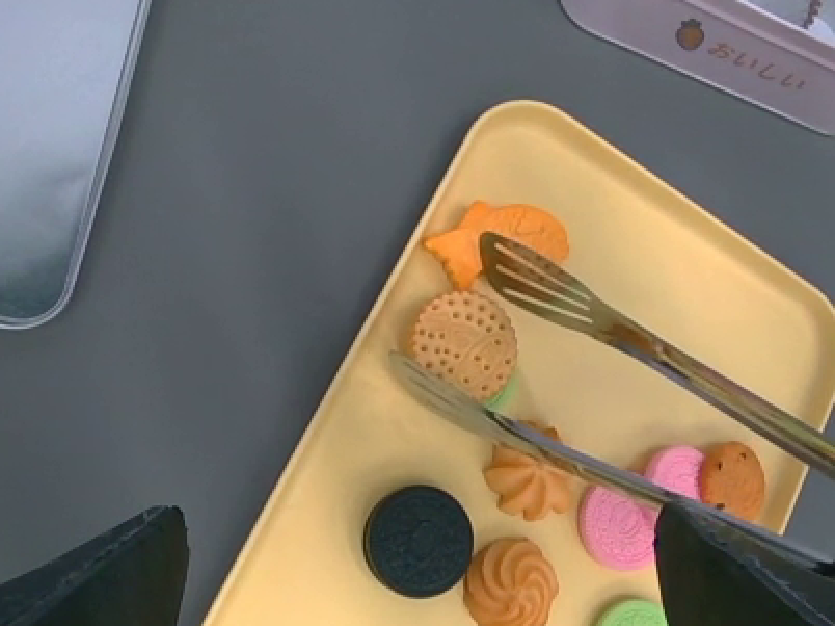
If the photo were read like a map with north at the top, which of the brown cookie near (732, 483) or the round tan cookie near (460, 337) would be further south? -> the brown cookie
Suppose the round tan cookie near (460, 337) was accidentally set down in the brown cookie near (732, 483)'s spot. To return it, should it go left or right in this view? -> left
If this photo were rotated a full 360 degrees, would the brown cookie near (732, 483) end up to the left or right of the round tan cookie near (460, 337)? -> right
